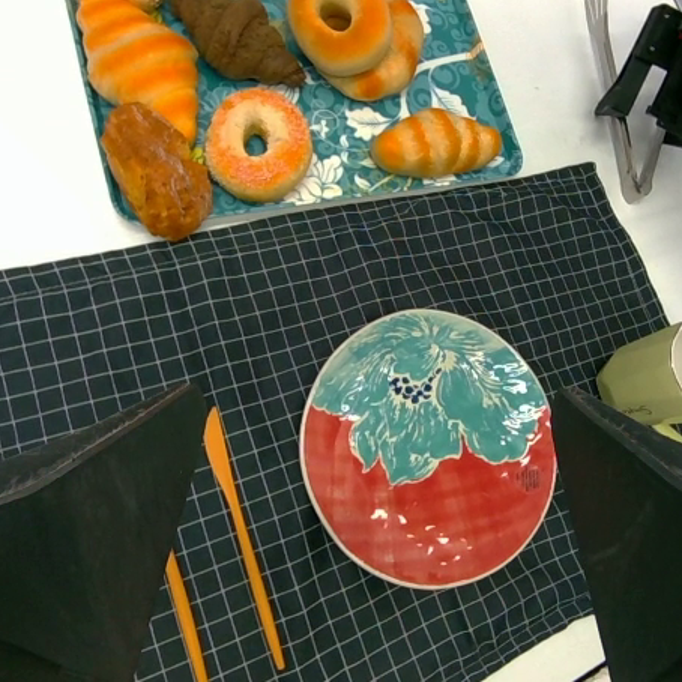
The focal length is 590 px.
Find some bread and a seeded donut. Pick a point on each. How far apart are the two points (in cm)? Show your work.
Bread: at (433, 141), depth ≈ 52.0 cm
Seeded donut: at (253, 111), depth ≈ 47.1 cm
Gap in the image plane ≈ 14.8 cm
Depth gap = 52.0 − 47.1 = 4.9 cm
Distance = √(gap in the image plane² + depth gap²) = √(14.8² + 4.9²) = 15.6 cm
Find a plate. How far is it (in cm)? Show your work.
Pixel: (427, 452)
Edge pixels: (428, 310), (428, 588)
Apparent size = 588 − 310 = 278 px
Real size ≈ 21.5 cm
Depth = focal length × real size ÷ apparent size = 590 × 21.5 ÷ 278 = 45.6 cm
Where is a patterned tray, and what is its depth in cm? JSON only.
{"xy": [454, 80], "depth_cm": 59.2}
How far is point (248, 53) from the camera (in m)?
0.479
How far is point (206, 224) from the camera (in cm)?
47.2
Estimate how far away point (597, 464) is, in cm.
11.7
